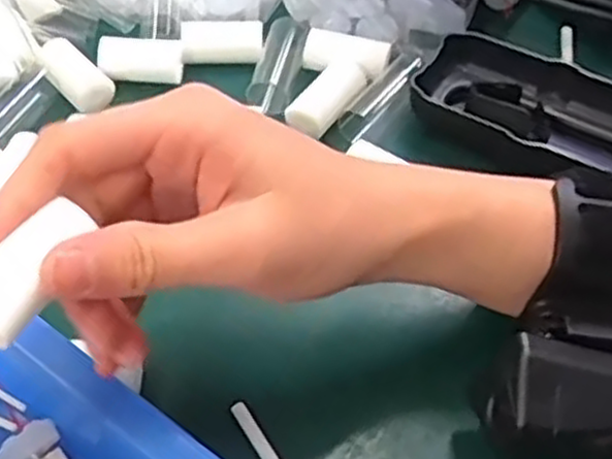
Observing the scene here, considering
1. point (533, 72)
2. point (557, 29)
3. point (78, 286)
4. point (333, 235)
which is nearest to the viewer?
point (78, 286)

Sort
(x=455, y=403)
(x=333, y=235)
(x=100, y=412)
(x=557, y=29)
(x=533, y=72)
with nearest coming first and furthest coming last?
(x=333, y=235), (x=100, y=412), (x=455, y=403), (x=533, y=72), (x=557, y=29)

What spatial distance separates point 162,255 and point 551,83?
0.230m

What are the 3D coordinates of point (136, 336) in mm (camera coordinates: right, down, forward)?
(-52, 33, 235)

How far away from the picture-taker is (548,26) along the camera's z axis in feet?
1.354

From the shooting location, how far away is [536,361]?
0.809 ft

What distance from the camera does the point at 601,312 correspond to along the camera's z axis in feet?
0.862

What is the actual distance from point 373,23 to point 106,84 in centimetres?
13.7

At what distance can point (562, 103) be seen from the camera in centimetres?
36.7

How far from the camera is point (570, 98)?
36.5 centimetres

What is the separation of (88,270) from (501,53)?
24.4 cm

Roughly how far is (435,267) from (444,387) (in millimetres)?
63

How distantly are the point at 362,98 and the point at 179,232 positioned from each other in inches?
7.43

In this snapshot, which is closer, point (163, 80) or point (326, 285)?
point (326, 285)

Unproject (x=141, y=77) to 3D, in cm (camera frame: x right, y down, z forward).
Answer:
(-8.1, -7.4, 37.6)

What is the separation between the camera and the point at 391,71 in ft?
1.249

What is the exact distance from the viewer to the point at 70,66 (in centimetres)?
37.4

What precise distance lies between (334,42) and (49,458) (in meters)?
0.235

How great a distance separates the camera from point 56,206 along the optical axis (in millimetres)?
209

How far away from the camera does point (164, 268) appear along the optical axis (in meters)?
0.208

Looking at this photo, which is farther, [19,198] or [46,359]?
[46,359]

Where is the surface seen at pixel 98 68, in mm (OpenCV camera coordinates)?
(-102, -79, 374)
